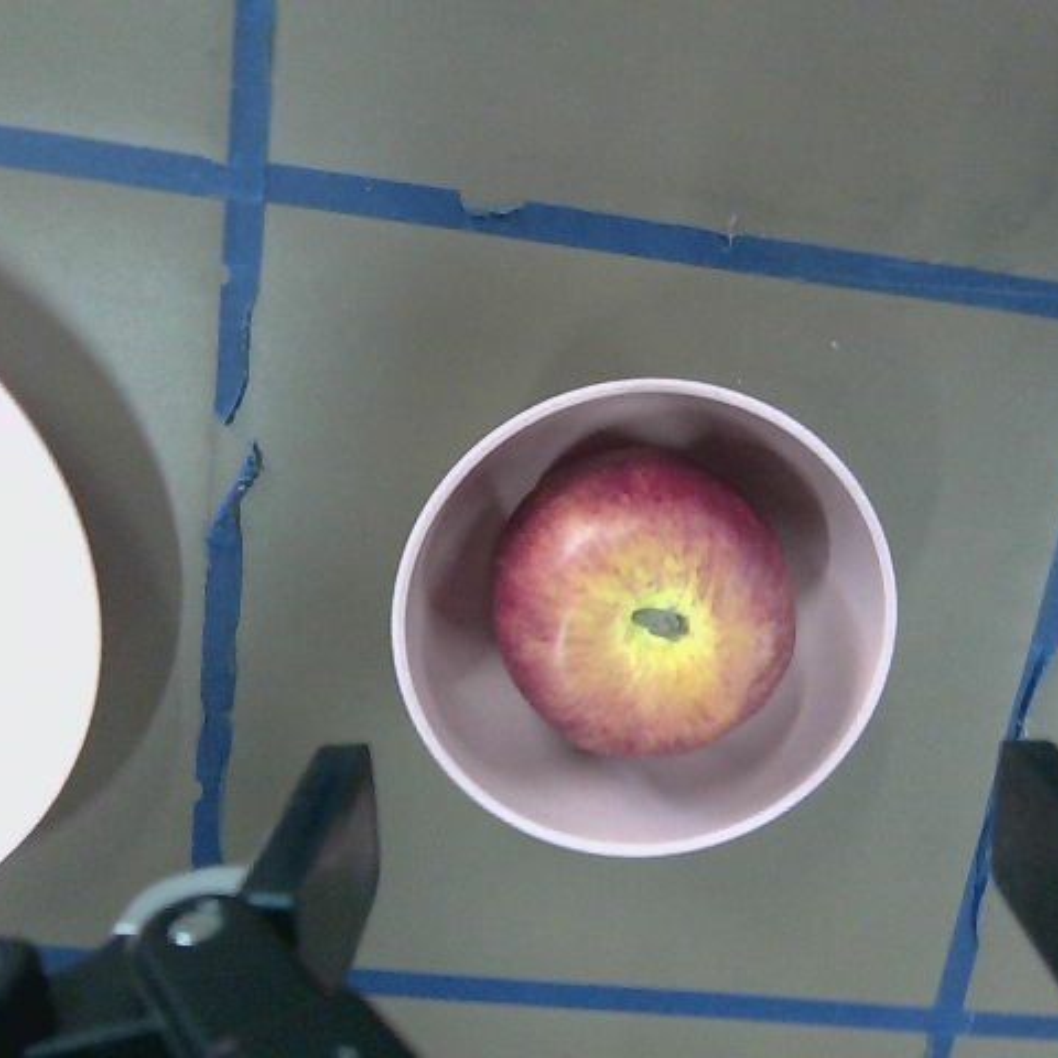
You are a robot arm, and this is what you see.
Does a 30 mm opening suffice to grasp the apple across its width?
No

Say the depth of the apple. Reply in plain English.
In this image, the depth of the apple is roughly 227 mm.

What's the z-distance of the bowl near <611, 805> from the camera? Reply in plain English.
The bowl near <611, 805> has a depth from the camera of 267 mm.

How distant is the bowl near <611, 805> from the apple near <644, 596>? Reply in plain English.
Between the apple near <644, 596> and the bowl near <611, 805>, the distance is 70 mm.

